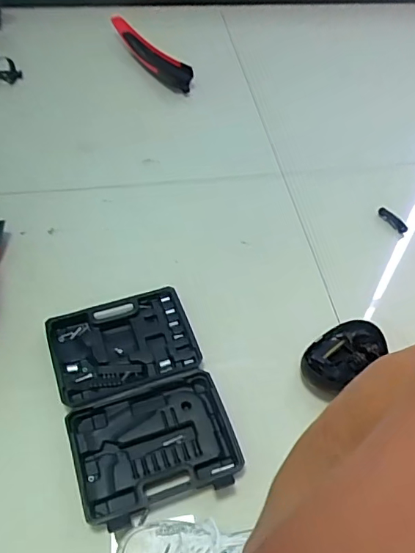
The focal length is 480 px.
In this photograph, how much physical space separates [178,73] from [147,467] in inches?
43.32

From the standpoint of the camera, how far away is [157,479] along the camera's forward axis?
714 mm

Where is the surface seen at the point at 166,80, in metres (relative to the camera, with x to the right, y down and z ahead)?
(-0.115, -0.555, 1.416)

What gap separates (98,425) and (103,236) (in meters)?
0.484

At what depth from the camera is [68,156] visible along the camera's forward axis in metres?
1.688

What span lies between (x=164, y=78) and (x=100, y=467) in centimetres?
109.5

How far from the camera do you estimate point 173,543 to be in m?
0.620

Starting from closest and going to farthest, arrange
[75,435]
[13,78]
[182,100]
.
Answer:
[75,435] → [13,78] → [182,100]

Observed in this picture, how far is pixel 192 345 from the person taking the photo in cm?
86.6

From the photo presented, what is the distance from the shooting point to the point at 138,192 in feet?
3.838

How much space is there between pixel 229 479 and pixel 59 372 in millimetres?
339

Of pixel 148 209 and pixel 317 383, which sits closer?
pixel 317 383

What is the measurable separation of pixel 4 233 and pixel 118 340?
0.371 meters

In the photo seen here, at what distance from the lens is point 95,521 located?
2.188 ft

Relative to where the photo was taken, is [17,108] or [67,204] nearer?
[67,204]

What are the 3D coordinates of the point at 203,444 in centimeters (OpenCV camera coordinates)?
(-0.6, 27.0, 75.3)

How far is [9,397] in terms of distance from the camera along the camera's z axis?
2.754ft

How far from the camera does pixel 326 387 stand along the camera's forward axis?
77.9 cm

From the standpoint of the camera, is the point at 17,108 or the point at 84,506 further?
the point at 17,108

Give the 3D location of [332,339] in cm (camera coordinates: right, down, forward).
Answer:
(23.3, 11.8, 86.8)

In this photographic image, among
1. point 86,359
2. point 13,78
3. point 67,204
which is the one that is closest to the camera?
point 86,359

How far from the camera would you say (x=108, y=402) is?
78.8cm

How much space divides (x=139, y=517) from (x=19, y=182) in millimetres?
1322
